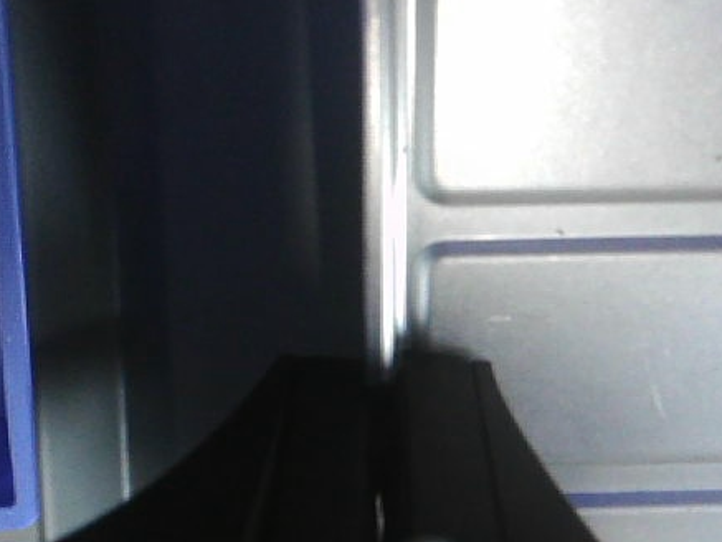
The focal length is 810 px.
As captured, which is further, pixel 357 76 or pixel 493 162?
pixel 357 76

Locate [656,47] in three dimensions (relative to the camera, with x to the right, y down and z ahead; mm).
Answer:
(40, -30, 110)

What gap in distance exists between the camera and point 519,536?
0.08 metres

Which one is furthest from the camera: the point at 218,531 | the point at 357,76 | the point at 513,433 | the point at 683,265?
the point at 357,76

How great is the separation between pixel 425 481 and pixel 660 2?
0.07 m

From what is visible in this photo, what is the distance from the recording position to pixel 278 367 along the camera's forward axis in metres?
0.11

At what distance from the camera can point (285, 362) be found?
4.39 inches

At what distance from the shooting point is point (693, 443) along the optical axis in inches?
5.13

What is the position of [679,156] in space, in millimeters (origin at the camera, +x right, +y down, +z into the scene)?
(45, -16, 113)

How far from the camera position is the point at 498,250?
0.11m

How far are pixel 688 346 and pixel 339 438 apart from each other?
0.198ft

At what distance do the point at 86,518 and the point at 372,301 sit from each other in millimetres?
99

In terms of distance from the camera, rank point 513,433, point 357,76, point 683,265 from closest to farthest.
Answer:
point 513,433 < point 683,265 < point 357,76

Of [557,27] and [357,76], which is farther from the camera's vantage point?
[357,76]

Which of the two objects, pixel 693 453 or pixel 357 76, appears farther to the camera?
pixel 357 76

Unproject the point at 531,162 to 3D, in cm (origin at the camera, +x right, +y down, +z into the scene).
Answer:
(2.4, -1.5, 11.2)

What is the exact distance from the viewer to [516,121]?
111 mm

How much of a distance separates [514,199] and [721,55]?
0.112ft

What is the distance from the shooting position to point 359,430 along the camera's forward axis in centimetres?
9.6

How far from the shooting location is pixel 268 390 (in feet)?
0.34

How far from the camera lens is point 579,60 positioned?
11.0 cm

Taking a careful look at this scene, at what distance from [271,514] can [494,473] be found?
0.02m
